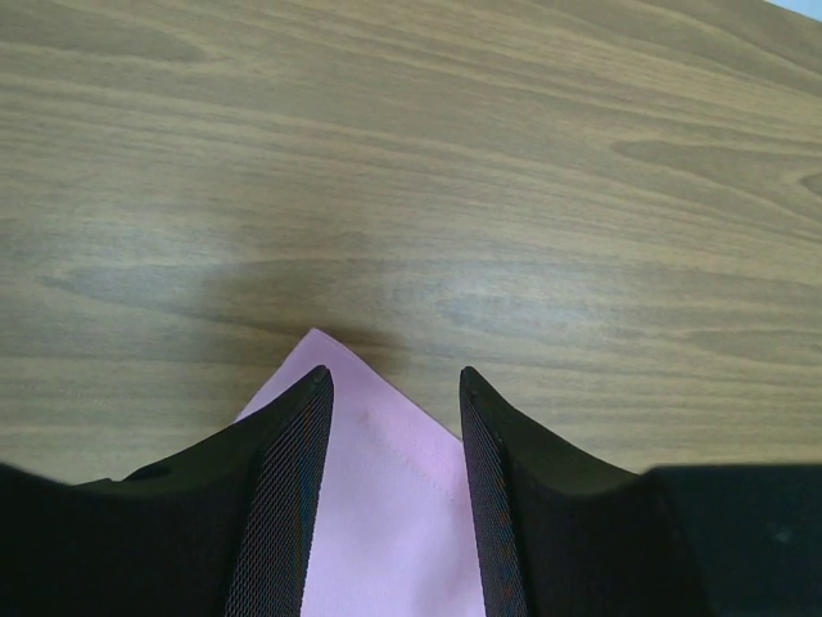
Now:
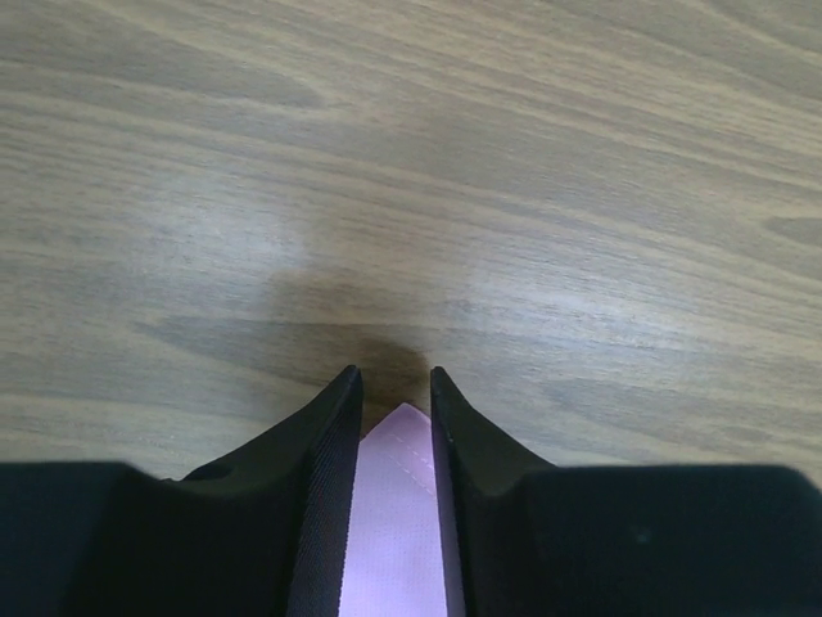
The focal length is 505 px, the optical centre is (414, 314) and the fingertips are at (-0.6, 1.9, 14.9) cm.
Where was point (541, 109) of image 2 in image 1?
[408, 56]
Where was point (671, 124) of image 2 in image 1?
[522, 64]
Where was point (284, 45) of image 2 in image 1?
[161, 4]
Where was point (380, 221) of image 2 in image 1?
[273, 166]
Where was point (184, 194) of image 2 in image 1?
[79, 149]
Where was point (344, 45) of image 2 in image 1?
[220, 3]
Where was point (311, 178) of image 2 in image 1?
[203, 128]
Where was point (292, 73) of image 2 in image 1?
[172, 31]
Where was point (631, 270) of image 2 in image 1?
[504, 195]
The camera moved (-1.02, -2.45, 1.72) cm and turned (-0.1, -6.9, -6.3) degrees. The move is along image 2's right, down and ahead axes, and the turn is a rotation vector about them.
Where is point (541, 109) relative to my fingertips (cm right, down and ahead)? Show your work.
In image 1: (408, 56)
Lens distortion: small
Corrected for the turn = (408, 56) rotated by (0.1, 6.9, 6.3) degrees = (498, 57)
Disparity in y = 57 - 109 = -52 px
Pixels from centre = 57 - 314 = -257 px
Depth = (focal length · move down - pixels from centre · move ahead) / disparity = (505 · (-2.45) - (-257) · 1.72) / (-52) = (-1237.25 - (-442.04)) / (-52) = -795.21 / (-52) = 15.3 cm
Right of the camera = (x - centre x) · depth / focal length = (541 - 414) · 15.3 / 505 = 3.8 cm
Down from the camera = (y - centre y) · depth / focal length = (109 - 314) · 15.3 / 505 = -6.2 cm
Offset = (right, down, depth) - fingertips = (3.8, -6.2, 15.3) - (-0.6, 1.9, 14.9) = (4.4, -8.1, 0.4) cm
Between the fingers? no
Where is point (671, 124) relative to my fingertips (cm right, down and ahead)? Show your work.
In image 1: (522, 64)
Lens distortion: small
Corrected for the turn = (522, 64) rotated by (0.1, 6.9, 6.3) degrees = (616, 71)
Disparity in x = 616 - 671 = -55 px
Pixels from centre = 616 - 414 = 202 px
Depth = (focal length · move right - pixels from centre · move ahead) / disparity = (505 · (-1.02) - 202 · 1.72) / (-55) = (-515.1 - 347.44) / (-55) = -862.54 / (-55) = 15.7 cm
Right of the camera = (x - centre x) · depth / focal length = (671 - 414) · 15.7 / 505 = 8.0 cm
Down from the camera = (y - centre y) · depth / focal length = (124 - 314) · 15.7 / 505 = -5.9 cm
Offset = (right, down, depth) - fingertips = (8.0, -5.9, 15.7) - (-0.6, 1.9, 14.9) = (8.6, -7.8, 0.8) cm
Between the fingers? no
